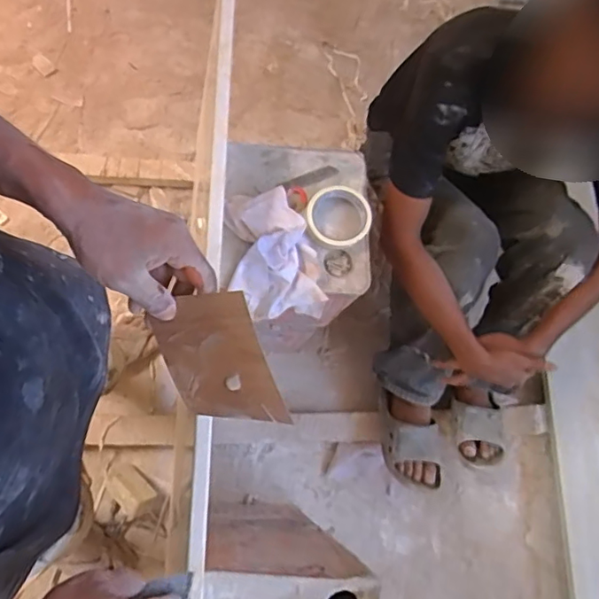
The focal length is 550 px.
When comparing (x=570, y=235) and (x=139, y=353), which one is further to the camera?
(x=139, y=353)

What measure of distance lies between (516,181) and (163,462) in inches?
36.14

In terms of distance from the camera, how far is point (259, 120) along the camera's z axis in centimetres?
139.7

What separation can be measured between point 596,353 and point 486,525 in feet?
1.51

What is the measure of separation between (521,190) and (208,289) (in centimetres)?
88.0

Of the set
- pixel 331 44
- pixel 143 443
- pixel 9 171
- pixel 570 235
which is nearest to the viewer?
pixel 9 171

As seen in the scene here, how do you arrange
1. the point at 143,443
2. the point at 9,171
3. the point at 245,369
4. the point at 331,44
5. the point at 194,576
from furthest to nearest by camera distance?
1. the point at 331,44
2. the point at 143,443
3. the point at 194,576
4. the point at 245,369
5. the point at 9,171

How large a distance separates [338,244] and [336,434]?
1.824ft

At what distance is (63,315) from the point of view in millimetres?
499

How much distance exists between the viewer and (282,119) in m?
1.39

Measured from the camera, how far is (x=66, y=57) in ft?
4.46

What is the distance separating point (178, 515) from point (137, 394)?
0.26 metres

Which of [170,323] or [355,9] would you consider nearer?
[170,323]

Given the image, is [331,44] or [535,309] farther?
[331,44]

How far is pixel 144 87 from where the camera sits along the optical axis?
1.37 metres

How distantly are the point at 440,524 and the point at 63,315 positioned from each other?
100.6cm

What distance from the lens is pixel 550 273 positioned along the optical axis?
98.8 centimetres

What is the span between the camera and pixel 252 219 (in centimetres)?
76.5

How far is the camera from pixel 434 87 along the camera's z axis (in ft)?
2.67

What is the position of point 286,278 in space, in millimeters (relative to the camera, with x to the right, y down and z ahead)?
(-22, -34, 771)

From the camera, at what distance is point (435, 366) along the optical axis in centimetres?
106.7

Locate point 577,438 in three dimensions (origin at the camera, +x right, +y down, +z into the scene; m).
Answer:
(0.578, 0.281, 1.258)

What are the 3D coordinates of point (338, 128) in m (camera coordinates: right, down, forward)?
(0.099, -0.460, 1.417)
